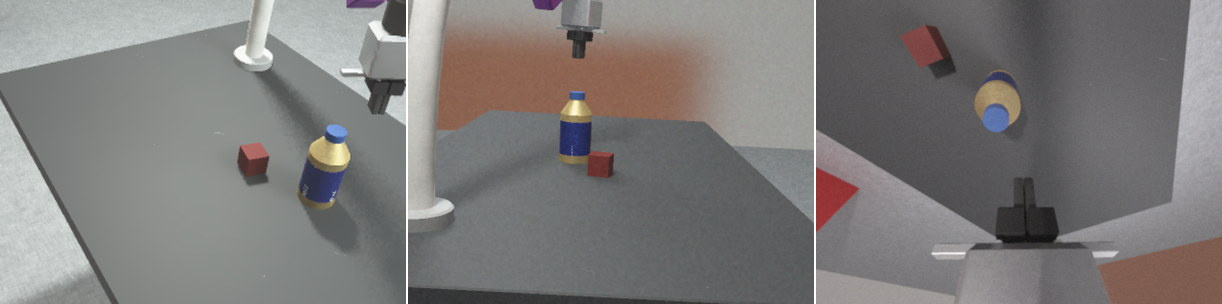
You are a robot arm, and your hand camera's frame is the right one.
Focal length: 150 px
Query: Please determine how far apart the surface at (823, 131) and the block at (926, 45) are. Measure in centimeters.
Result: 31.1 cm
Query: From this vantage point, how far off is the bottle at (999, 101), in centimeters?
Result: 17.4 cm
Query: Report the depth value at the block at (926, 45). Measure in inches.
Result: 7.9 in
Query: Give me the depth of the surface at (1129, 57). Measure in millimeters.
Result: 258 mm
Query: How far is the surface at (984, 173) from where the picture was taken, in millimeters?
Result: 405 mm
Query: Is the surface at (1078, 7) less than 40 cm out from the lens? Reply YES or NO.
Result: YES
